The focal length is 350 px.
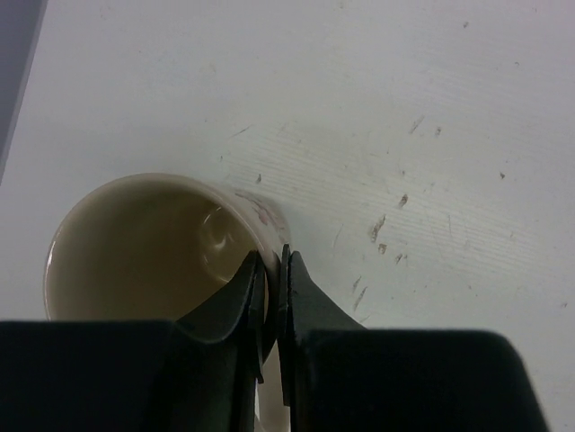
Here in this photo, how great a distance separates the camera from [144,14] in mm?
264

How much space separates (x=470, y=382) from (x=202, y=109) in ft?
0.867

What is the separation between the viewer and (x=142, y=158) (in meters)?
0.270

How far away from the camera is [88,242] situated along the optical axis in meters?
0.141

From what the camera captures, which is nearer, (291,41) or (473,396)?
(473,396)

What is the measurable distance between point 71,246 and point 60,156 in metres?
0.181

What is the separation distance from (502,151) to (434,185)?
52 mm

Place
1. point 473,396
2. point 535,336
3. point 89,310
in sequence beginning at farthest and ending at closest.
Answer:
point 535,336 > point 89,310 > point 473,396

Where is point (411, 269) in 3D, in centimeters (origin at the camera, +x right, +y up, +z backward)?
(8.6, -3.7, -25.4)

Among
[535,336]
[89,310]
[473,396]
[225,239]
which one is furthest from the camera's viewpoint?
[535,336]

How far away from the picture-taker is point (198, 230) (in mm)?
214

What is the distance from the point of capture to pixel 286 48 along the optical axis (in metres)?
0.255

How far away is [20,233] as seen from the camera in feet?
0.929

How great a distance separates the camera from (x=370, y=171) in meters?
0.253

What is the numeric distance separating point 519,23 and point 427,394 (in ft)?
0.960

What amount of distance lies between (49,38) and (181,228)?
0.690 ft

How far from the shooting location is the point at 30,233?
282 mm

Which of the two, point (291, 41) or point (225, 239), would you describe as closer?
point (225, 239)

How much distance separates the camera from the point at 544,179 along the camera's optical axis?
24.2 centimetres

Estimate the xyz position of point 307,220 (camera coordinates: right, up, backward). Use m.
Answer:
(0.011, -0.002, -0.259)

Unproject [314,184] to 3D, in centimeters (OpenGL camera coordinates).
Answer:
(1.5, 2.5, -25.8)

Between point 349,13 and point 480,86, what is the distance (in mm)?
106

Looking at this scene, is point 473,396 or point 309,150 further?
point 309,150
